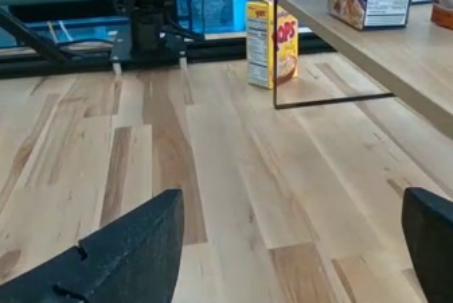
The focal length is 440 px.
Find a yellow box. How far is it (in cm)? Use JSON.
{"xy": [262, 30], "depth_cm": 60.3}
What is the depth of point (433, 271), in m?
0.090
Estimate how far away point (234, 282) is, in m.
0.313
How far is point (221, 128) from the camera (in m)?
0.530
